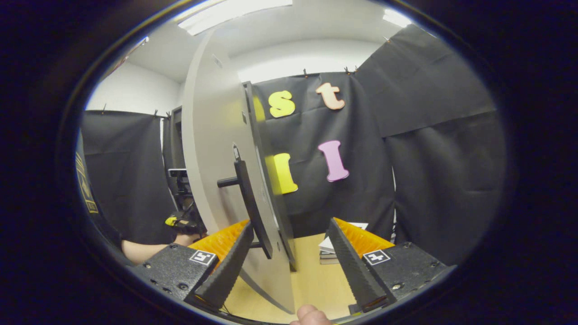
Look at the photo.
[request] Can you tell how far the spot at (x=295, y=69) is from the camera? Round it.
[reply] 109 cm
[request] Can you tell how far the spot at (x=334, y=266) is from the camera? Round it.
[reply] 48 cm
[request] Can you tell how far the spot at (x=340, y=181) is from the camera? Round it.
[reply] 93 cm
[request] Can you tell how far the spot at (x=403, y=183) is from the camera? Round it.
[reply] 82 cm
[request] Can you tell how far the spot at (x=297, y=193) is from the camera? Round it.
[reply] 93 cm
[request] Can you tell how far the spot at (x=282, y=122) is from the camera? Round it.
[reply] 101 cm
